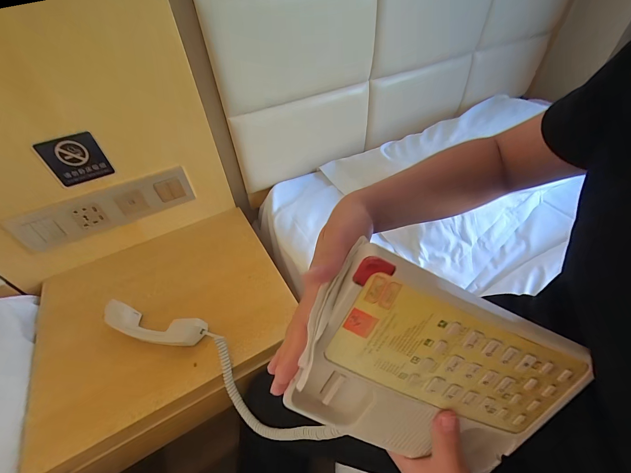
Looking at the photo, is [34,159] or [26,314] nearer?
[34,159]

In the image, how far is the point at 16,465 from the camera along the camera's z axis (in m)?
0.44

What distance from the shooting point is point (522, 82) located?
1161mm

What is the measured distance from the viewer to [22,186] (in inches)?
21.59

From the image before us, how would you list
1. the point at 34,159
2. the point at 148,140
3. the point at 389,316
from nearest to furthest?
the point at 389,316
the point at 34,159
the point at 148,140

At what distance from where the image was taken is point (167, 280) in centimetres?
65.9

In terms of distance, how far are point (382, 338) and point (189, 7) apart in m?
0.69

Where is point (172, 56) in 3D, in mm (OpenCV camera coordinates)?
(-276, -347, 557)

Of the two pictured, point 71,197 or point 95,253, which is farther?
point 95,253

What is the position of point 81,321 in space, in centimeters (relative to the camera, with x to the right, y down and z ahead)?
(-48.7, 17.8, 60.2)

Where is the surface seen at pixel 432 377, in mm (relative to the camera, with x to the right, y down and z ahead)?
(95, 114, 234)

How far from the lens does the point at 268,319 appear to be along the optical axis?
58.3 centimetres

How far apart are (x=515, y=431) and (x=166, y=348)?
546 millimetres

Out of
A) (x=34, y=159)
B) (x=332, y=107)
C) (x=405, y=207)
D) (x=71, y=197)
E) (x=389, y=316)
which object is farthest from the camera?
(x=332, y=107)

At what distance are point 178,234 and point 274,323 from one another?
0.38m

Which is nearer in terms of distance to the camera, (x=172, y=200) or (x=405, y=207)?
(x=405, y=207)

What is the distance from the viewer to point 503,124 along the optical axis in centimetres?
87.9

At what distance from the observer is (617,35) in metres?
1.06

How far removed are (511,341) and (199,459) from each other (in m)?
0.88

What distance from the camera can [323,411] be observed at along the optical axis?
0.26m

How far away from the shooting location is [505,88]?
1122 millimetres

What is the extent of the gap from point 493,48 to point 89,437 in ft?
4.56

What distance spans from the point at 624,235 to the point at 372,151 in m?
0.63
